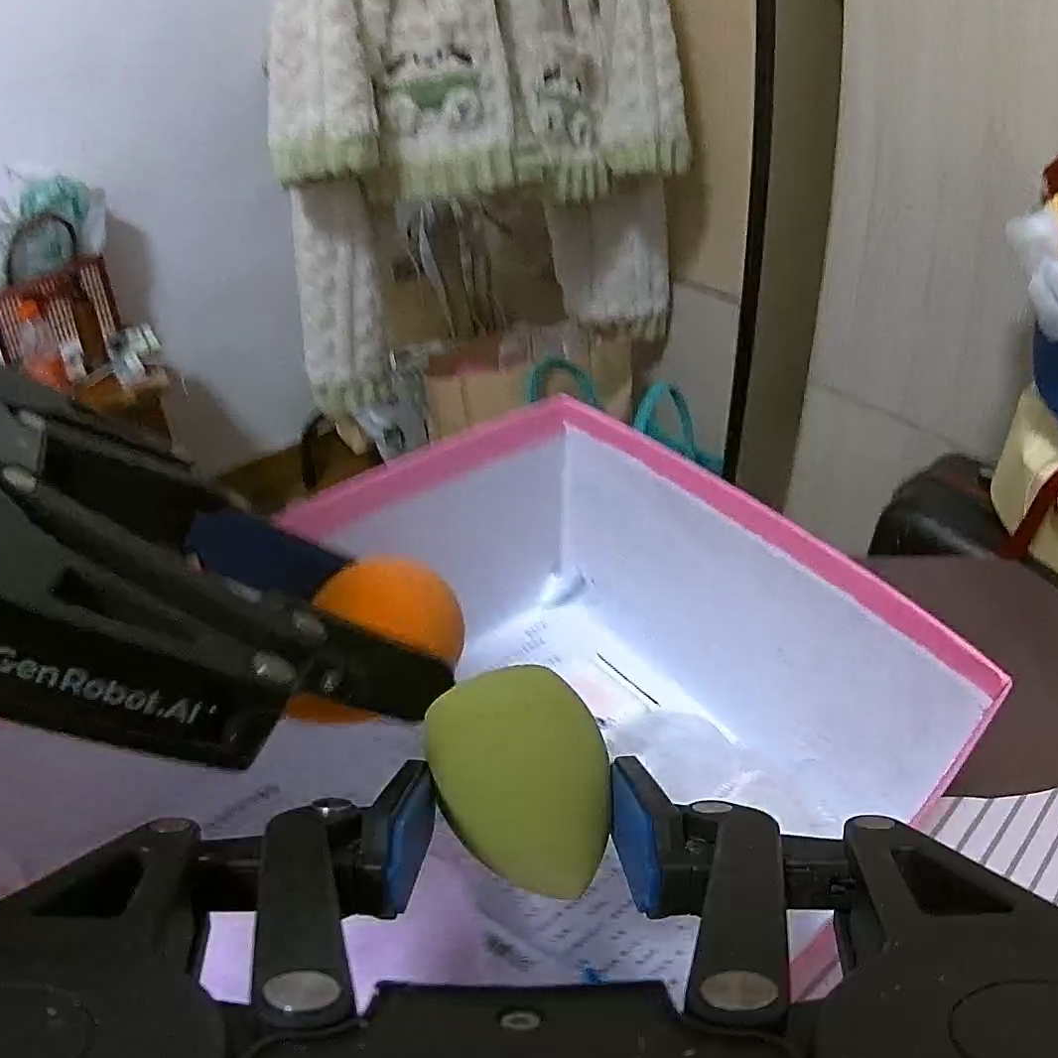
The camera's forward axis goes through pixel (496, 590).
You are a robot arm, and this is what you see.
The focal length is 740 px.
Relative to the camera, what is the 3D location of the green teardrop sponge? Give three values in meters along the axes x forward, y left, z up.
(0.130, 0.000, -0.025)
